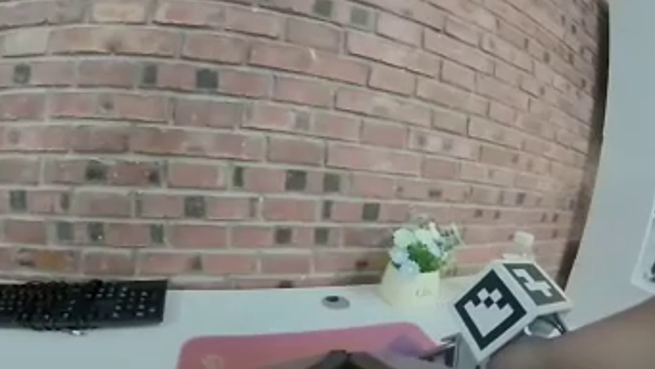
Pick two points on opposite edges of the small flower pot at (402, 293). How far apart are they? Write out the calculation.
Real size ≈ 12.1 cm
Opposite edges: (381, 287), (438, 287)
Apparent size = 438 - 381 = 57 px
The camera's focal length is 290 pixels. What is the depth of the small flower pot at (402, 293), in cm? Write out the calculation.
Distance = focal length * real size / apparent size = 290 * 12.1 / 57 = 61.6 cm
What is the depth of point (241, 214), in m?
0.547
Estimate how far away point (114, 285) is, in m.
0.434
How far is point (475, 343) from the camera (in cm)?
22.3
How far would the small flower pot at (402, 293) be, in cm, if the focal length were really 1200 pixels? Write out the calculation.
Distance = focal length * real size / apparent size = 1200 * 12.1 / 57 = 254.7 cm
